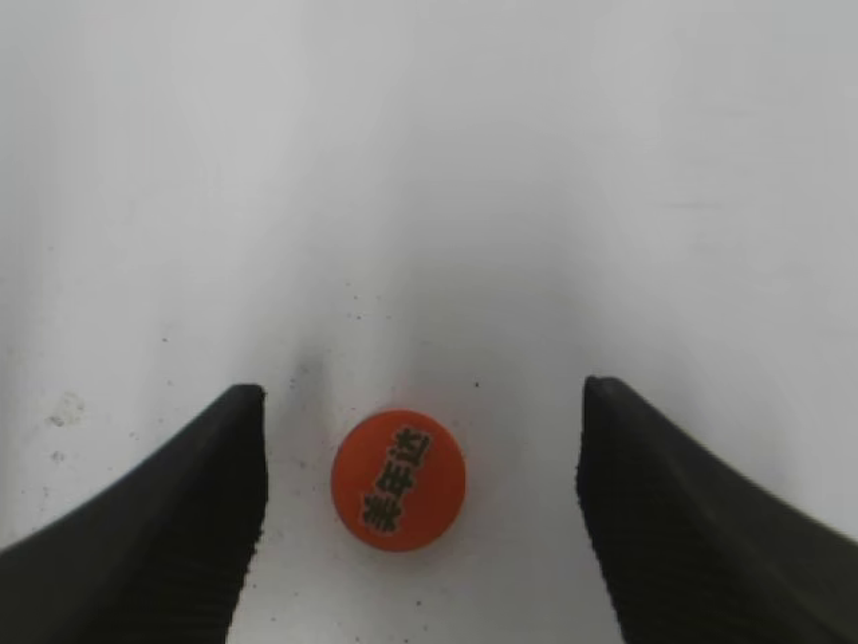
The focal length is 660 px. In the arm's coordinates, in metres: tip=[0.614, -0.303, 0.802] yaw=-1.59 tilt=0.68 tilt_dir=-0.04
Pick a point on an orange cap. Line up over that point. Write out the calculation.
Orange cap: pixel (400, 478)
Going straight down, the gripper lands at: (422, 440)
Gap right in the picture ≈ -0.005 m
Gap up in the picture ≈ -0.007 m
Picture right, in the arm's axes = (cos(yaw), sin(yaw)) = (cos(-1.59), sin(-1.59)) = (-0.019, -1.000)
Picture up, in the arm's axes = (-sin(yaw), cos(yaw)) = (1.000, -0.019)
Move = gap right · picture right + gap up · picture up = -0.005 · (-0.019, -1.000) + (-0.007) · (1.000, -0.019) = (-0.007, 0.005) m
New position = tip + move = (0.614, -0.303) + (-0.007, 0.005) = (0.607, -0.298) m
Length of the move = √((-0.007)² + 0.005²) = 0.009 m
Already lined up (within 0.02 m)? 0.009 < 0.02, so yes
